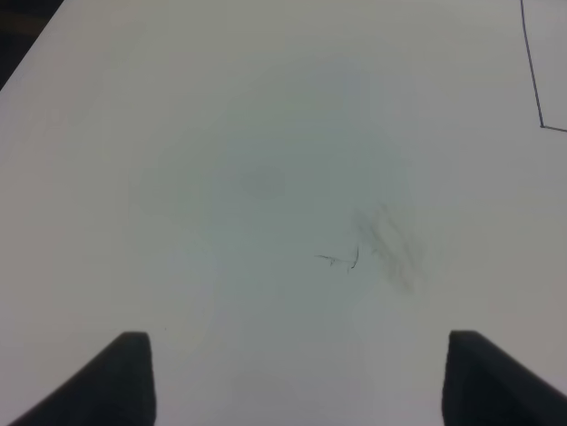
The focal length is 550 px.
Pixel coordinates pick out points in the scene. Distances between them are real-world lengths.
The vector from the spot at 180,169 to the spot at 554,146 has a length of 27.6 cm.
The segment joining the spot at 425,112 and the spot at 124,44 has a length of 24.2 cm.
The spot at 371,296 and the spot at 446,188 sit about 10.4 cm from each other.
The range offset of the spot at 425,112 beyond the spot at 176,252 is 8.5 cm.
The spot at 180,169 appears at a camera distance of 37.6 cm.
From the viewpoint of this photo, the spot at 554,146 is 41.4 cm away.
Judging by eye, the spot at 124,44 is 43.9 cm from the camera.
